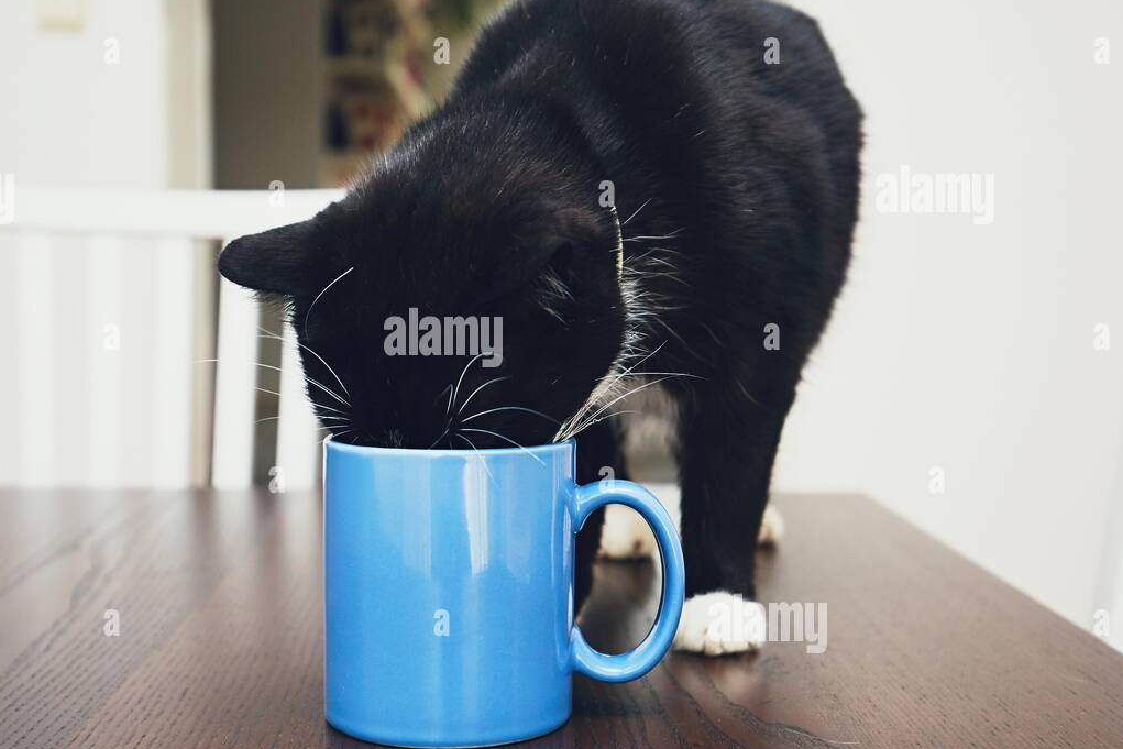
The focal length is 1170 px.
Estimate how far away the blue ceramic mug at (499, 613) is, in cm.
48.0
